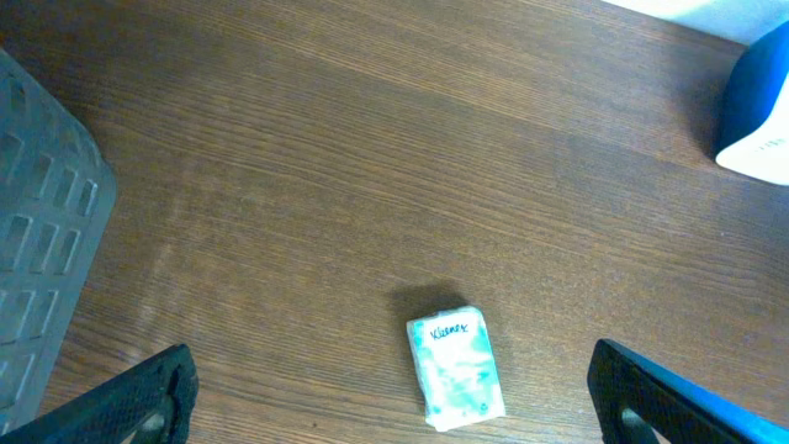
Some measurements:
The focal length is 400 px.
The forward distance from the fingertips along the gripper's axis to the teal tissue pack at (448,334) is 5.7 inches.
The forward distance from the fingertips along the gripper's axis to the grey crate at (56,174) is 5.1 inches.
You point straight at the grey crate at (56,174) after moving 7.2 inches left and 0.1 inches up.
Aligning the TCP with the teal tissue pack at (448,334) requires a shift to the right.
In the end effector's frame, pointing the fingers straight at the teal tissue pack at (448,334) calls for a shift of 1.4 inches right and 4.8 inches down.
